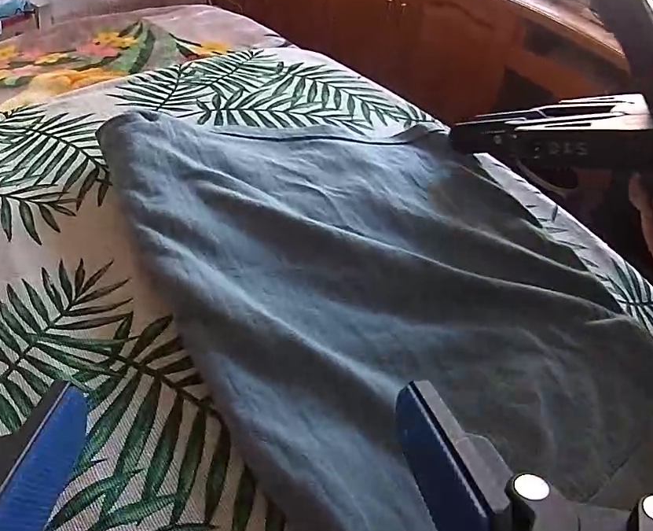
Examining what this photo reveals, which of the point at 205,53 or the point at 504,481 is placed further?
the point at 205,53

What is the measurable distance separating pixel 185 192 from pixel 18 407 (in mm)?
121

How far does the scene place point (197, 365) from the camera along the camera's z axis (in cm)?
16.6

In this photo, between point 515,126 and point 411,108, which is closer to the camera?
point 515,126

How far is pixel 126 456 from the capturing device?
0.477 ft

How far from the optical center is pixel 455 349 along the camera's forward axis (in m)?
0.195

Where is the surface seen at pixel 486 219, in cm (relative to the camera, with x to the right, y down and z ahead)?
(8.9, -2.5, 25.8)

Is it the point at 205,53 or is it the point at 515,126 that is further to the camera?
the point at 205,53

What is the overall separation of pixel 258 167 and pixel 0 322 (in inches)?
5.90

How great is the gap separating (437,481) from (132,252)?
0.572ft

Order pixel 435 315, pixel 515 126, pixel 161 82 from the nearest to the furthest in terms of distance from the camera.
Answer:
pixel 435 315, pixel 515 126, pixel 161 82

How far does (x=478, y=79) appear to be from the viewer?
1.225m

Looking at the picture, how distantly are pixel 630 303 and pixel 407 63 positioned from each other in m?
1.287

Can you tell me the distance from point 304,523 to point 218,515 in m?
0.028

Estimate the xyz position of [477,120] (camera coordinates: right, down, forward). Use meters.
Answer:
(0.093, -0.085, 0.274)

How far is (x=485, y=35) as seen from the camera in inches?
45.30

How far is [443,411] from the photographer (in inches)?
3.96

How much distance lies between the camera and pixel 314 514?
0.442 ft

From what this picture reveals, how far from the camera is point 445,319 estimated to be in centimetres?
20.4

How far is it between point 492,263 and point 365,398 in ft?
0.346

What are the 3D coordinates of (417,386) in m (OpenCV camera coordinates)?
(0.022, 0.028, 0.110)

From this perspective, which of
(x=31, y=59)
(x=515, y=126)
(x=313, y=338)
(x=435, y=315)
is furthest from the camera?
(x=31, y=59)

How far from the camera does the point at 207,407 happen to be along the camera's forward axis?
0.166 m
